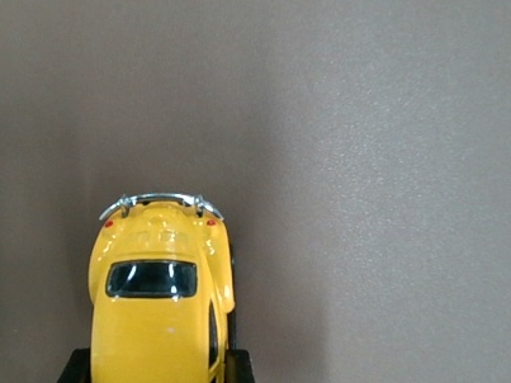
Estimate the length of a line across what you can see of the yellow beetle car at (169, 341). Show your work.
Physical span ≈ 4.1 cm
Endpoints: (91, 341), (228, 341)
Apparent span = 228 - 91 = 137 px
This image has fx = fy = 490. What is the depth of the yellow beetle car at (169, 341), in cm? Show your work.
Distance = focal length · physical span / apparent span = 490 · 4.1 / 137 = 14.7 cm
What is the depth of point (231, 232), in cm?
16.7
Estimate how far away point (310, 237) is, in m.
0.164
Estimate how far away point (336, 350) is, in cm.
16.5
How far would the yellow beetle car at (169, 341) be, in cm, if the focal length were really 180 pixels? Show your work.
Distance = focal length · physical span / apparent span = 180 · 4.1 / 137 = 5.4 cm
